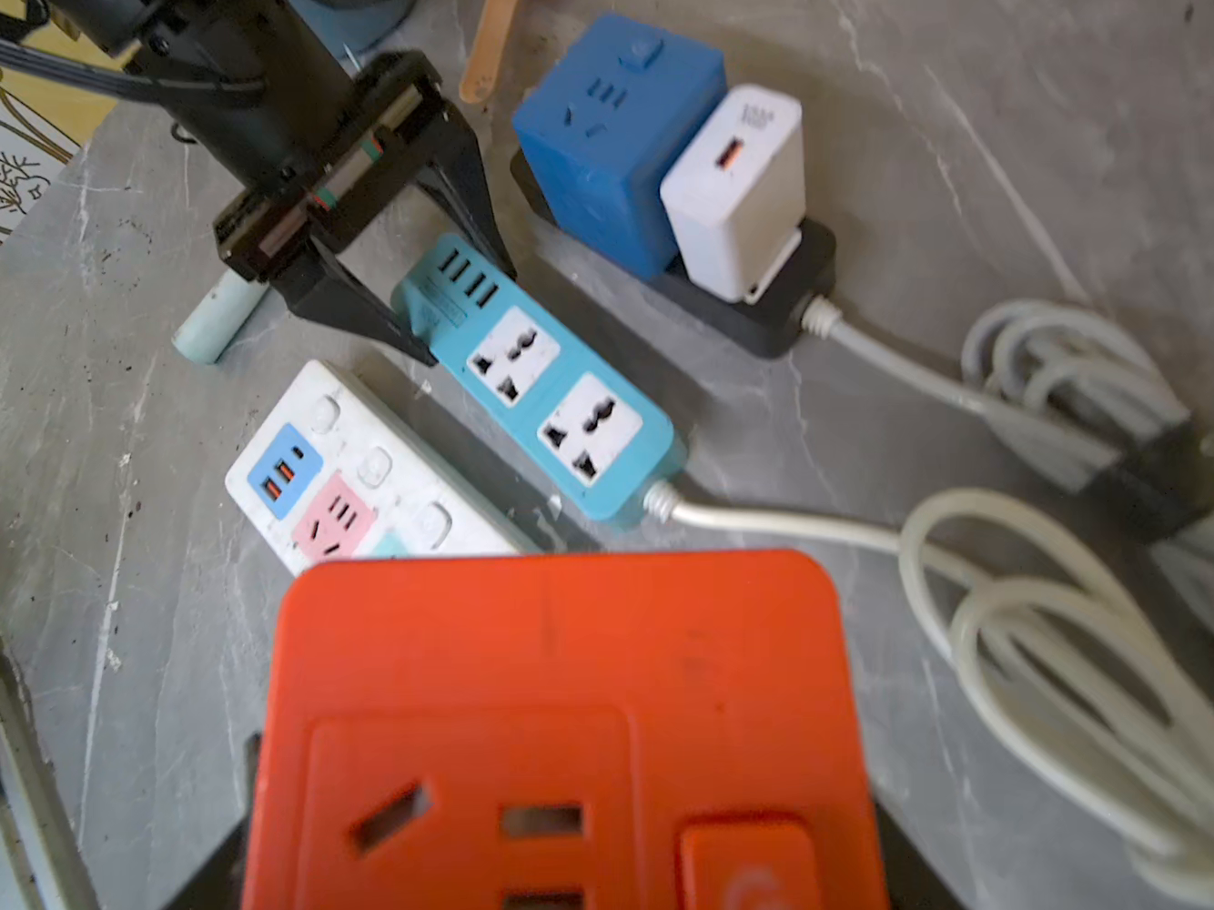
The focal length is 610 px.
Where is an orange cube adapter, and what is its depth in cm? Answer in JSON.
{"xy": [552, 694], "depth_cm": 6.1}
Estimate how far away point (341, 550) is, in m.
0.275
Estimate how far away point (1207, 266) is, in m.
0.224
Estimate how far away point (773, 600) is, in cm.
6.4
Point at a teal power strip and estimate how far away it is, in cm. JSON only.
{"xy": [552, 399], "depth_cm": 25.8}
